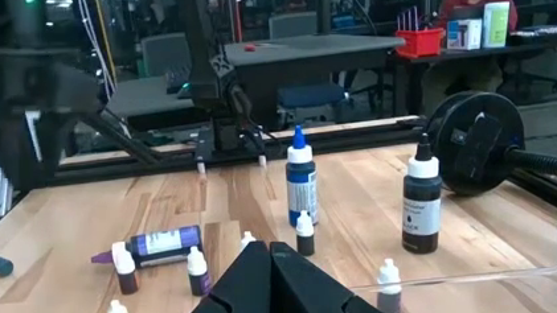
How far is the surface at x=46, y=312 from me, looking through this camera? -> Roughly 38.4 cm from the viewpoint.
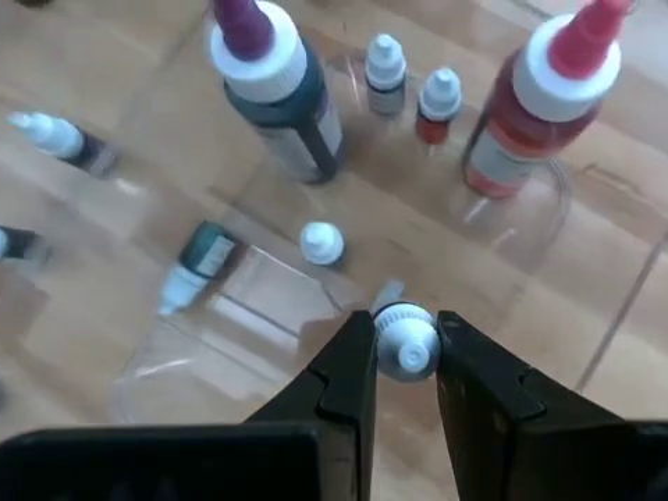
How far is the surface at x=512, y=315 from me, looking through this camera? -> Roughly 21.6 cm from the viewpoint.
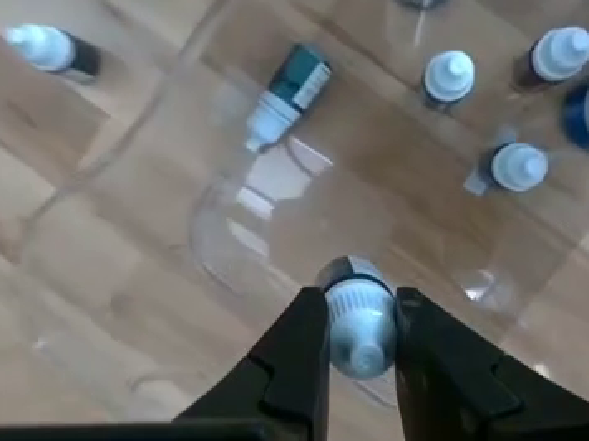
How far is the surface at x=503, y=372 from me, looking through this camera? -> Roughly 6.8 cm from the viewpoint.
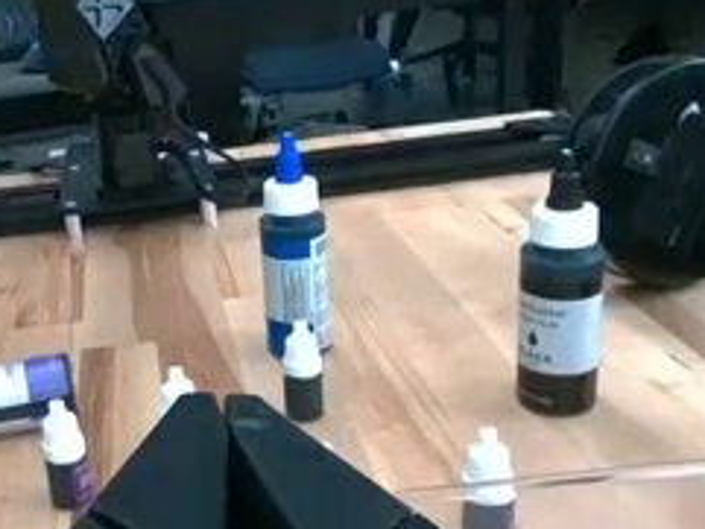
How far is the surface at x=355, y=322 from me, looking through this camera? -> Roughly 56.5 cm from the viewpoint.
